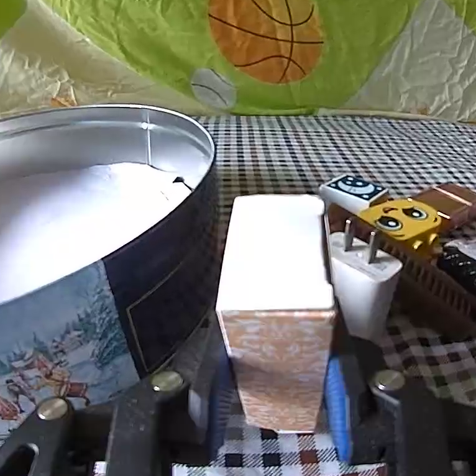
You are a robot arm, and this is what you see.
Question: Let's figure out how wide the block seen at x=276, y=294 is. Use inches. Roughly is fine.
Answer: 1 inch

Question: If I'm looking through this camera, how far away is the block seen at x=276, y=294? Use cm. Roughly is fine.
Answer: 8 centimeters

